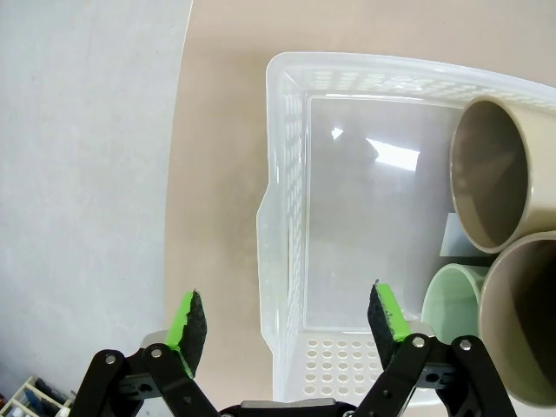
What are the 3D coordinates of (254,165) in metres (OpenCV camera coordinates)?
(-0.016, -0.033, 0.217)

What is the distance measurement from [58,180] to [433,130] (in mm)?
1634

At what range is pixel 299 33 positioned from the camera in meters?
0.183

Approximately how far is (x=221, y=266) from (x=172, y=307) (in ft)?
0.233

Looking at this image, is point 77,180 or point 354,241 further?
point 77,180

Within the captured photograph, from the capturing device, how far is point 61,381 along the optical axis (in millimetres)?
1946

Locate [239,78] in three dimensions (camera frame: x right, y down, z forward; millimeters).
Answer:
(-26, -90, 198)

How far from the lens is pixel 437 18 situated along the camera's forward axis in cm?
16.5

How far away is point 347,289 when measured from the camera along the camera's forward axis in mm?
240

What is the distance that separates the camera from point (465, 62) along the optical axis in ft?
0.565

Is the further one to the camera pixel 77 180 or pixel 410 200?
pixel 77 180

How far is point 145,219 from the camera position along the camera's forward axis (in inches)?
50.93

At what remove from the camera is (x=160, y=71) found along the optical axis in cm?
108.6

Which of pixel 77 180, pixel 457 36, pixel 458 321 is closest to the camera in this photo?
pixel 457 36

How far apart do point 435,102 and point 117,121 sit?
129.7 centimetres

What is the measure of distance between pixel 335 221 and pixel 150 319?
154.3cm

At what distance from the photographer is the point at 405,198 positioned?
0.691ft

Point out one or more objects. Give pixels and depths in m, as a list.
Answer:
- green cup [454, 299]: 0.215 m
